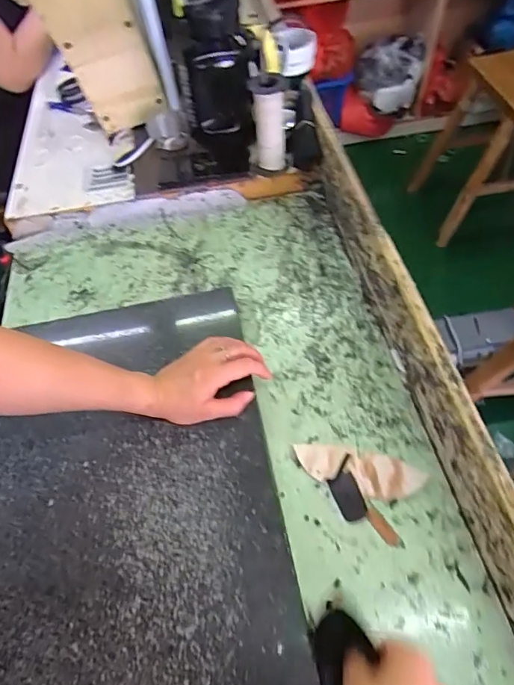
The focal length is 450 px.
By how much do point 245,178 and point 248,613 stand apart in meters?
0.615

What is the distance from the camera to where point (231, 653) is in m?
0.388

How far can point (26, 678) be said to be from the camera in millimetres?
386

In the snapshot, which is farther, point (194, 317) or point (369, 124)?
point (369, 124)

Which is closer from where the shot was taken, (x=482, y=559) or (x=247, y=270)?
(x=482, y=559)

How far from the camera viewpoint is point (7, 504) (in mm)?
471

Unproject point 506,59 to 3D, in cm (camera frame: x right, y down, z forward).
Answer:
(86.6, -98.3, 156.2)

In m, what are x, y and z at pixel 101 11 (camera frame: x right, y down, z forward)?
(-0.240, -0.512, 0.683)

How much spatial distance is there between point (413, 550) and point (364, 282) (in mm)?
353

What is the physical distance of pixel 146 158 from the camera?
79.6 centimetres

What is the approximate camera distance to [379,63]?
6.541 feet

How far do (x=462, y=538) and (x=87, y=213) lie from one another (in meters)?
0.707

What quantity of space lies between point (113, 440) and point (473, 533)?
1.264ft

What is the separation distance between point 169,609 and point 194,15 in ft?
2.496

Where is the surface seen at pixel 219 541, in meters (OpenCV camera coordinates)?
(-0.037, 0.192, 0.437)

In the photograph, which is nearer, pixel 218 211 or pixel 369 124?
pixel 218 211

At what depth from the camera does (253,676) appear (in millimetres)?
378

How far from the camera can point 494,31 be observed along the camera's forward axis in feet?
6.945

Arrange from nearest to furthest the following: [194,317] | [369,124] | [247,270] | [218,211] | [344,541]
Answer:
1. [344,541]
2. [194,317]
3. [247,270]
4. [218,211]
5. [369,124]

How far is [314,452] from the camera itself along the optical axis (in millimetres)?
508

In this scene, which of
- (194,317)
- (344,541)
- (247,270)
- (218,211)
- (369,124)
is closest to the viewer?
(344,541)

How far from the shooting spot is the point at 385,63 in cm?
199.2

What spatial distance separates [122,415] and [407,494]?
1.061ft
